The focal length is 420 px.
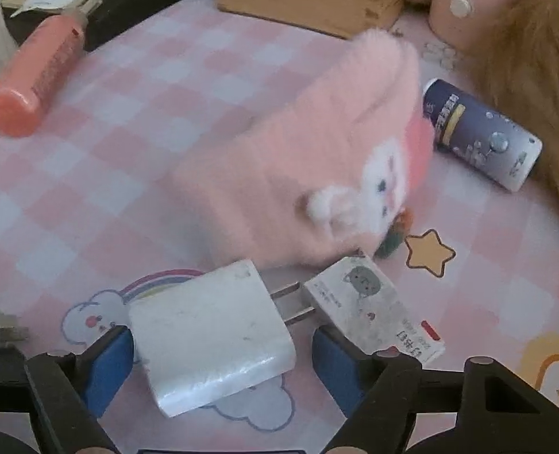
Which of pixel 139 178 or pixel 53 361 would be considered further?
pixel 139 178

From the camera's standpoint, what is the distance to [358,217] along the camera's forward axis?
6.42 inches

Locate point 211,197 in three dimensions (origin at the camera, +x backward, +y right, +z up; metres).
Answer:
(-0.150, -0.024, 0.010)

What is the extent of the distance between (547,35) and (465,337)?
0.19 metres

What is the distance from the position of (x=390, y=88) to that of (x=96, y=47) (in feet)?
0.90

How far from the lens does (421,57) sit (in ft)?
0.96

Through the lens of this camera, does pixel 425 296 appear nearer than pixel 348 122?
No

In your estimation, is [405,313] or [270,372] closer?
[270,372]

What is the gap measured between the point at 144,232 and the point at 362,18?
218mm

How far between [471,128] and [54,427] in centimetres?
21.9

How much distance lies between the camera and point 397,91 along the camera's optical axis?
15.8cm

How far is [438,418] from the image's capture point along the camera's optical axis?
0.434 feet

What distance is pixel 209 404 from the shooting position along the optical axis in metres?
0.15

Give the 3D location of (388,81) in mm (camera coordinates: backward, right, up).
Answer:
(-150, 42, 53)

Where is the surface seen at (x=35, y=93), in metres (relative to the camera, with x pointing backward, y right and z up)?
(-0.229, -0.151, 0.086)

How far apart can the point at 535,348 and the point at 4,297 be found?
9.68 inches

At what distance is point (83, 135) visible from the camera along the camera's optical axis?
24.2 cm

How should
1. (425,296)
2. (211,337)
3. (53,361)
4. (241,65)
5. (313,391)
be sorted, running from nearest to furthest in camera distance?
1. (53,361)
2. (211,337)
3. (313,391)
4. (425,296)
5. (241,65)

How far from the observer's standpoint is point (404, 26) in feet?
1.05

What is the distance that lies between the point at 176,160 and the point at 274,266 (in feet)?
0.30

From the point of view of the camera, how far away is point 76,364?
0.09 metres

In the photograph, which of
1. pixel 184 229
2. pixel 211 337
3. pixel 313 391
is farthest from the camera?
pixel 184 229

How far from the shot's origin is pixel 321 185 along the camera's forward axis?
15.4cm
